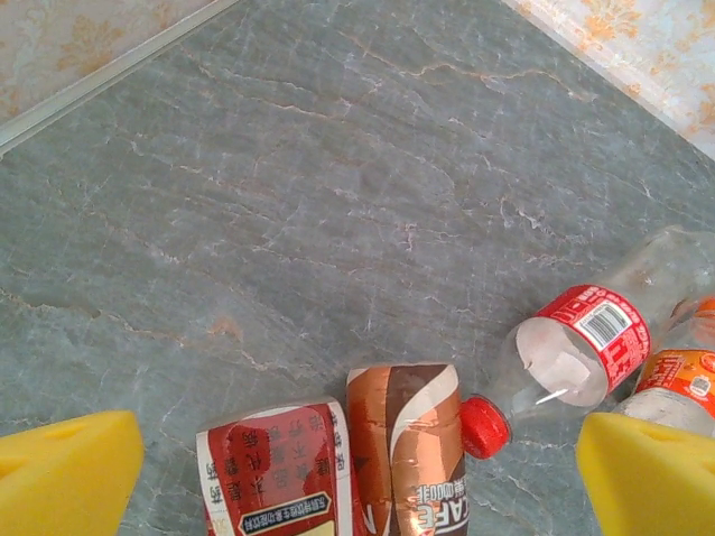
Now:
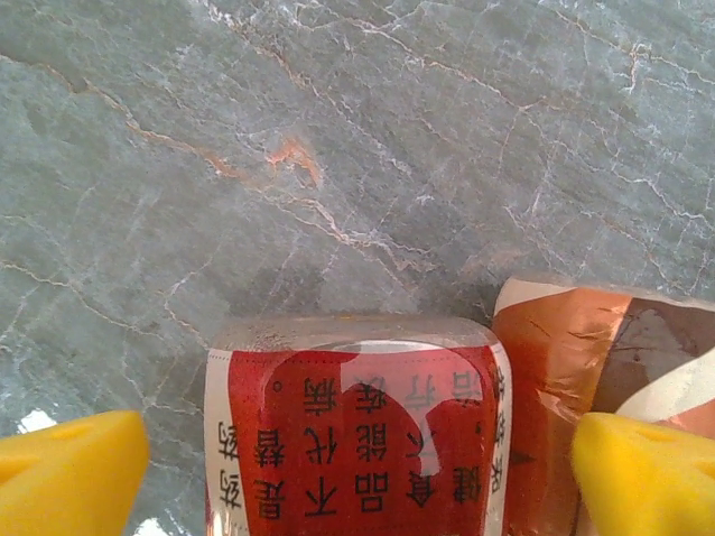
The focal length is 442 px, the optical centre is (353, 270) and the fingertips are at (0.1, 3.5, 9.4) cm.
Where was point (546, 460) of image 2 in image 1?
[375, 456]
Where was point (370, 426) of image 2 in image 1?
[275, 448]
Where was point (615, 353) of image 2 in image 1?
[389, 394]
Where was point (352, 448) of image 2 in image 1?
[268, 459]
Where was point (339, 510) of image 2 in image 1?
[266, 489]
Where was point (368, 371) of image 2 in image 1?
[270, 424]
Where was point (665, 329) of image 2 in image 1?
[408, 377]
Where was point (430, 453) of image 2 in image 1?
[304, 455]
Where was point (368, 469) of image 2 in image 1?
[277, 468]
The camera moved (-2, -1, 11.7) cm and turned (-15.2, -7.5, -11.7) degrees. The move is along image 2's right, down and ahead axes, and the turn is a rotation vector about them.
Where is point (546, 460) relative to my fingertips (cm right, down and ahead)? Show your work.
Same point in image 1: (375, 456)
Lens distortion: small
Corrected for the turn = (375, 456) rotated by (15.2, 7.5, 11.7) degrees = (405, 337)
Disparity in x = 405 - 546 = -141 px
Pixels from centre = 405 - 353 = 52 px
Depth = (focal length * move right - pixels from centre * move ahead) / disparity = (442 * (-2) - 52 * 11.7) / (-141) = (-884 - 608.4) / (-141) = -1492.4 / (-141) = 10.6 cm
Right of the camera = (x - centre x) * depth / focal length = (546 - 353) * 10.6 / 442 = 4.6 cm
Down from the camera = (y - centre y) * depth / focal length = (460 - 270) * 10.6 / 442 = 4.6 cm
From the fingertips = (right, down, depth) - fingertips = (4.6, 4.6, 10.6) - (0.1, 3.5, 9.4) = (4.5, 1.1, 1.2) cm
Between the fingers? maybe
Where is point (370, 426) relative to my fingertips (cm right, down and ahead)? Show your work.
Same point in image 1: (275, 448)
Lens distortion: small
Corrected for the turn = (275, 448) rotated by (15.2, 7.5, 11.7) degrees = (316, 309)
Disparity in y = 309 - 426 = -117 px
Pixels from centre = 309 - 270 = 39 px
Depth = (focal length * move down - pixels from centre * move ahead) / disparity = (442 * (-1) - 39 * 11.7) / (-117) = (-442 - 456.3) / (-117) = -898.3 / (-117) = 7.7 cm
Right of the camera = (x - centre x) * depth / focal length = (370 - 353) * 7.7 / 442 = 0.3 cm
Down from the camera = (y - centre y) * depth / focal length = (426 - 270) * 7.7 / 442 = 2.7 cm
From the fingertips = (right, down, depth) - fingertips = (0.3, 2.7, 7.7) - (0.1, 3.5, 9.4) = (0.2, -0.8, -1.7) cm
Between the fingers? maybe
